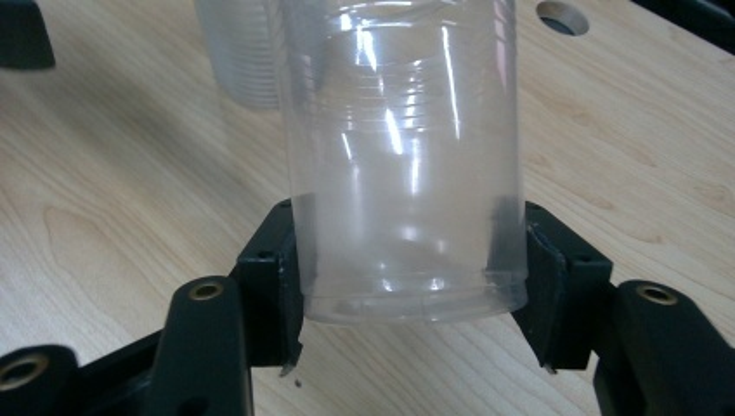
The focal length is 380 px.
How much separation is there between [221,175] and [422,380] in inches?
5.89

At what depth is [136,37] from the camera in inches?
9.93

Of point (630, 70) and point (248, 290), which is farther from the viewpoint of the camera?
point (630, 70)

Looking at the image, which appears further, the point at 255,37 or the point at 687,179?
the point at 687,179

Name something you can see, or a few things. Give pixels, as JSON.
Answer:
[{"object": "cup", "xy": [408, 130]}]

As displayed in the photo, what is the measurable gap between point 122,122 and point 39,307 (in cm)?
10.8

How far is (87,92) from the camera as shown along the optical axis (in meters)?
0.224

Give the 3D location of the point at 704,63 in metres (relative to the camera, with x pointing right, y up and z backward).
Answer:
(0.302, 0.129, -0.335)

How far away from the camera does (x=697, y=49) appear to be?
0.344 metres

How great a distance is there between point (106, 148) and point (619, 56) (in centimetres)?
39.2

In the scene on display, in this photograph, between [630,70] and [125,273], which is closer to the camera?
[125,273]

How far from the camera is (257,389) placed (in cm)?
16.3

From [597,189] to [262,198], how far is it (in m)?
0.212

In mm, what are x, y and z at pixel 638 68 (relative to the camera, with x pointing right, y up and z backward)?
(231, 118, -317)

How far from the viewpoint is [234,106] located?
235 mm

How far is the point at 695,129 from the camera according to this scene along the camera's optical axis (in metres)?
0.289

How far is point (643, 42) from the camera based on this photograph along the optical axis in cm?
33.8

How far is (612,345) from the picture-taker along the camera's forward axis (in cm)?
6.8
